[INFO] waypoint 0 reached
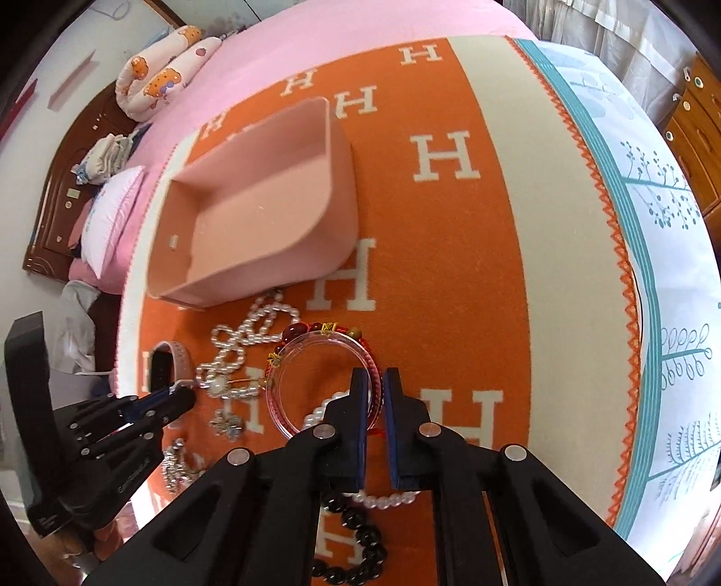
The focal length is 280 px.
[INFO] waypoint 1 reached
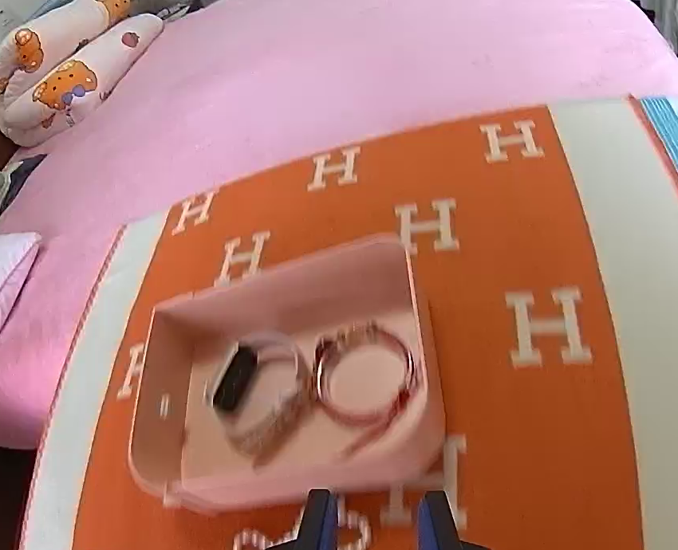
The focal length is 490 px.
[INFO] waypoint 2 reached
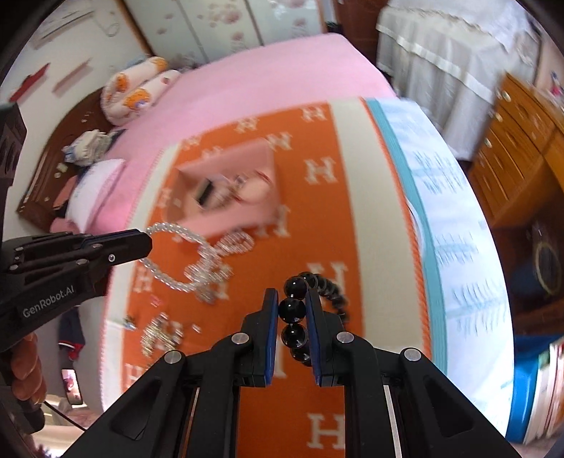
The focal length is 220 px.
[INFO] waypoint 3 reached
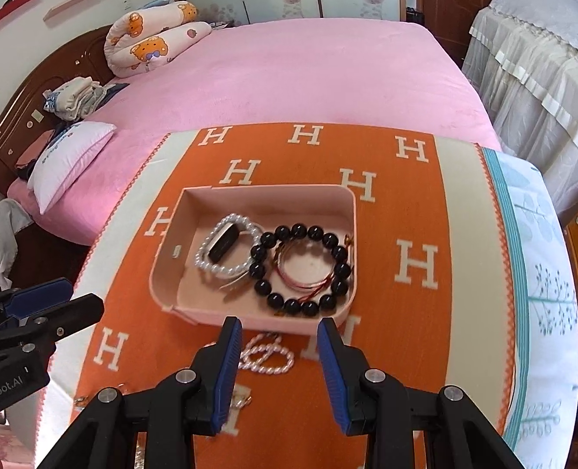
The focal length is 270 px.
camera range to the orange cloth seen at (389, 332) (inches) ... 7.9
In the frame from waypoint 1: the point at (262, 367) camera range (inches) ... 12.1
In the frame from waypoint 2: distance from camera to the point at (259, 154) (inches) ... 13.3
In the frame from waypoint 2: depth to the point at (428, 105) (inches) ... 40.6
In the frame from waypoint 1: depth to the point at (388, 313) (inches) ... 11.5
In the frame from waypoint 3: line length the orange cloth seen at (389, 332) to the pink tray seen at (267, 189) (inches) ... 6.7
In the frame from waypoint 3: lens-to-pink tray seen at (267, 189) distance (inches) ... 9.8
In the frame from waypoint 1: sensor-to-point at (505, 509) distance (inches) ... 7.8
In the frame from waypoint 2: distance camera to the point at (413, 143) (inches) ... 12.2
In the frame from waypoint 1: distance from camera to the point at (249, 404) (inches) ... 11.5
